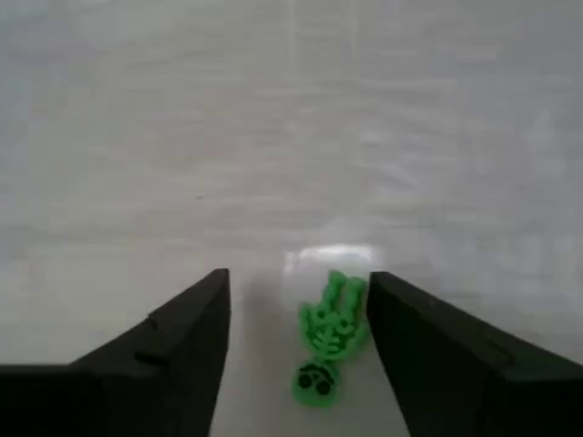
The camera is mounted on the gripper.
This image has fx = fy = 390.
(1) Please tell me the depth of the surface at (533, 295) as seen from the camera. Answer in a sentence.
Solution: In this image, the depth of the surface at (533, 295) is roughly 4.5 inches.
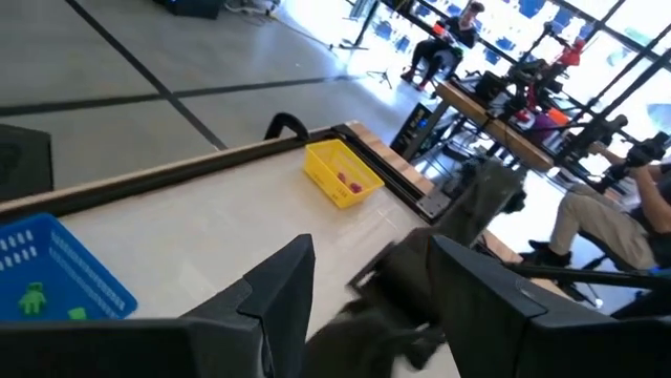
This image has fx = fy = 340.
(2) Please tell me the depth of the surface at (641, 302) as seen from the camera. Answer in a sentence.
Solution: In this image, the depth of the surface at (641, 302) is roughly 23.1 inches.
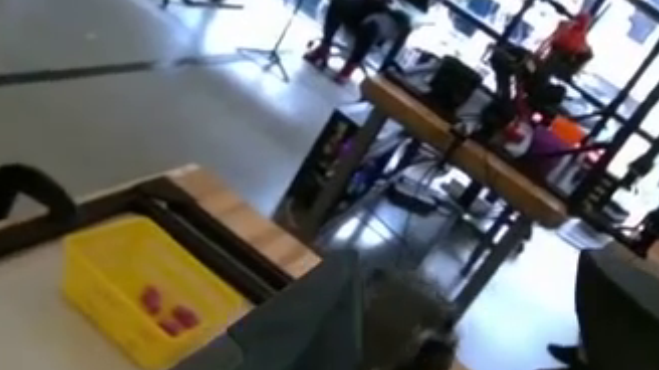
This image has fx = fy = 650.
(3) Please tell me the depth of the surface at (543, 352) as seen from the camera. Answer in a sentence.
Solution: In this image, the depth of the surface at (543, 352) is roughly 110.5 inches.
